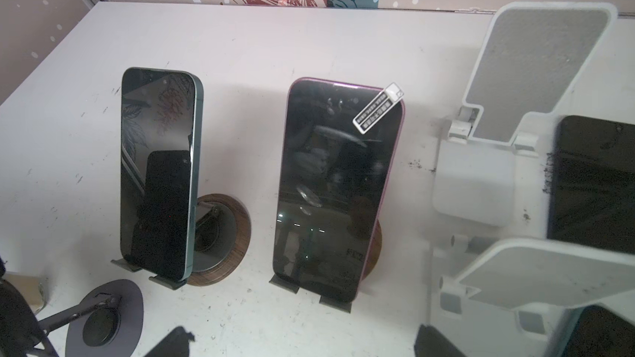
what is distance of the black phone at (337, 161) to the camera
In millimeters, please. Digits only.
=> 159
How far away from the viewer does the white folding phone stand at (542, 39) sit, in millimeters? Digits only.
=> 168
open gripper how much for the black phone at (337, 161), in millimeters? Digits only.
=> 69
